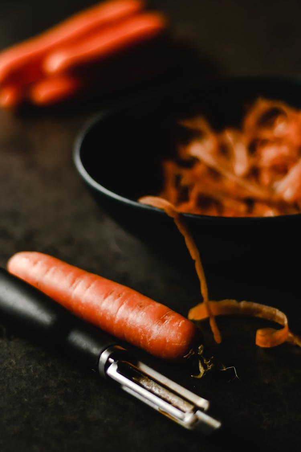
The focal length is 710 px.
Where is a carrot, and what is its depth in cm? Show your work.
Location: (108, 305)
Edges: (11, 258), (191, 346)
Apparent size = √((191 − 11)² + (346 − 258)²) = 200 px
Actual size ≈ 12.7 cm
Depth = focal length × actual size ÷ apparent size = 710 × 12.7 ÷ 200 = 45.1 cm
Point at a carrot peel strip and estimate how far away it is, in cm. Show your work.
Location: (191, 250)
Edges: (157, 196), (221, 341)
Apparent size = √((221 − 157)² + (341 − 196)²) = 158 px
Actual size ≈ 9.6 cm
Depth = focal length × actual size ÷ apparent size = 710 × 9.6 ÷ 158 = 43.1 cm
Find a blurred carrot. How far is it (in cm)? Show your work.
Location: (106, 43)
Edges: (43, 68), (164, 19)
Apparent size = √((164 − 43)² + (68 − 19)²) = 131 px
Actual size ≈ 14.4 cm
Depth = focal length × actual size ÷ apparent size = 710 × 14.4 ÷ 131 = 78.0 cm
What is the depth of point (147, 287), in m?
0.487
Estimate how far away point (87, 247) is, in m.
0.539
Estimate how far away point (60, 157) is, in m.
0.698
